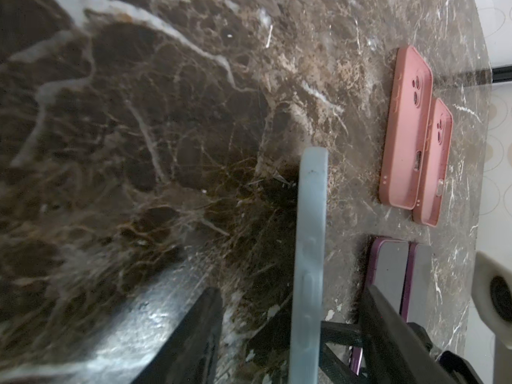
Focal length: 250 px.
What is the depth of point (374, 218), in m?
0.235
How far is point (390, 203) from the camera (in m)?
0.235
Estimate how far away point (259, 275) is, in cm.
14.0
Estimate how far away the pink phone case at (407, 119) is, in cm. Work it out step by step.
Real size ≈ 15.3 cm
Endpoints: (396, 206), (417, 53)
Size in the image = sqrt((417 - 396)^2 + (206 - 53)^2) = 154 px
Depth = focal length * real size / size in the image = 250 * 15.3 / 154 = 24.8 cm
